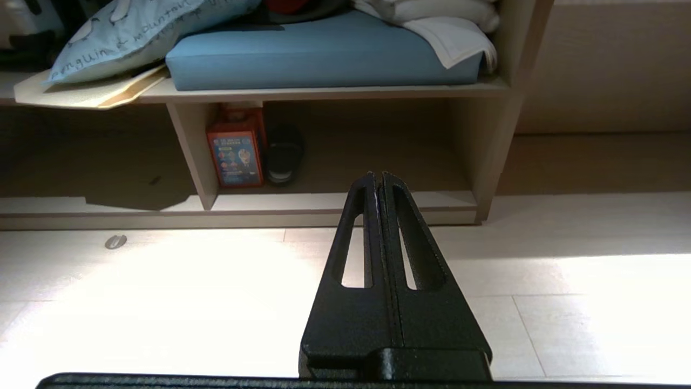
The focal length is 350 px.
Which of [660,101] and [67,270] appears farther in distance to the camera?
[660,101]

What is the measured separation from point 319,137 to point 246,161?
359 mm

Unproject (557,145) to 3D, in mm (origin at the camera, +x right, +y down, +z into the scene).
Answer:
(830, -205, 1379)

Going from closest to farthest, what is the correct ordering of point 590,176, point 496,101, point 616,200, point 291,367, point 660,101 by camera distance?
point 291,367
point 496,101
point 616,200
point 590,176
point 660,101

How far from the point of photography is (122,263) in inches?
38.50

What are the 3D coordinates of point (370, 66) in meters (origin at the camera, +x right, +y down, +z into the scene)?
(0.054, -0.293, 0.792)

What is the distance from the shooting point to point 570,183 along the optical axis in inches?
47.23

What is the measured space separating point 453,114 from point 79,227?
4.126 feet

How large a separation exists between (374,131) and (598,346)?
3.077 ft

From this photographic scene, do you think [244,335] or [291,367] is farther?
[244,335]

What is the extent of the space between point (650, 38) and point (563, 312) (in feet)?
3.482

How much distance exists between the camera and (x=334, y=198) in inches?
41.59

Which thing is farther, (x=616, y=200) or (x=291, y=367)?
(x=616, y=200)

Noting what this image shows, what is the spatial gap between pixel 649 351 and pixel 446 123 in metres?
0.893

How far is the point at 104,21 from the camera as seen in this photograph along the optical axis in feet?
2.773

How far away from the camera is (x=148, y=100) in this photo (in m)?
0.813

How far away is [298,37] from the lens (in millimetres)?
818

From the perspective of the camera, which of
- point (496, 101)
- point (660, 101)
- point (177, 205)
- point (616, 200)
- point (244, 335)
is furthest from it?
point (660, 101)

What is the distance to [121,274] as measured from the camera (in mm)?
948

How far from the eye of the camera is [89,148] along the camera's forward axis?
130.2cm

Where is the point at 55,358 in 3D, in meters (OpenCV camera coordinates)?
(-0.647, 0.360, 0.774)

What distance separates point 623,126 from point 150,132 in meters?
1.889

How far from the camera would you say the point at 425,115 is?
4.471 feet
